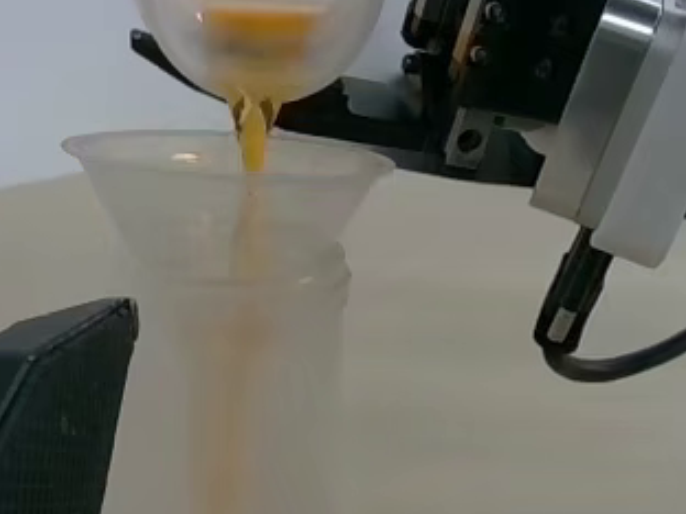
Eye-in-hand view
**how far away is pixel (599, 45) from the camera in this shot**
~16.6 centimeters.

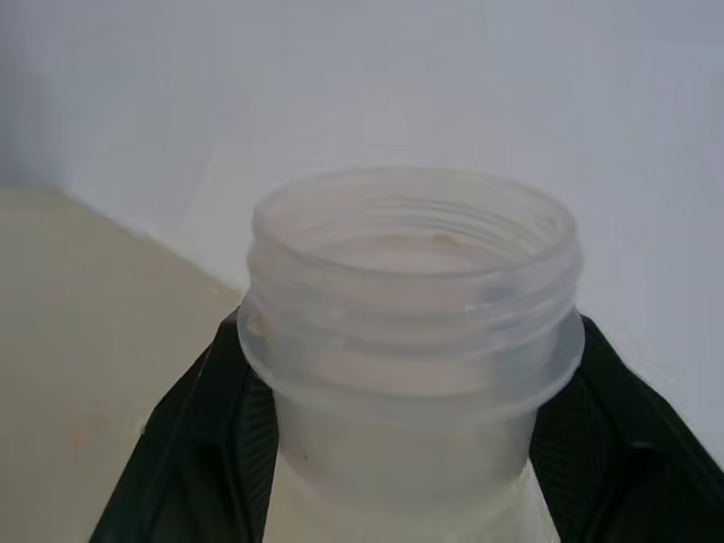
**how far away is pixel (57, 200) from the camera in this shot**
~84.9 centimeters.

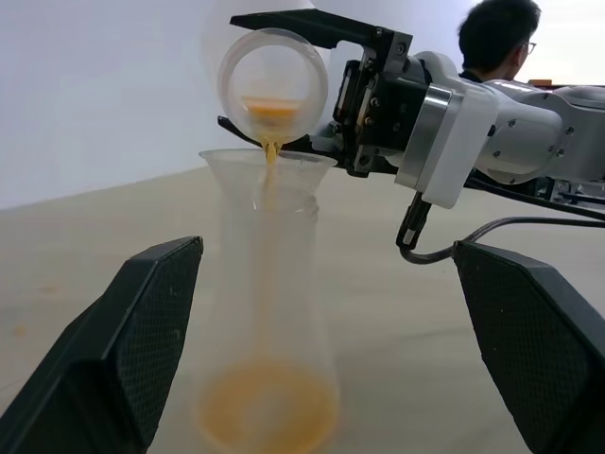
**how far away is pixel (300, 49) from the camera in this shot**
~18.2 centimeters.

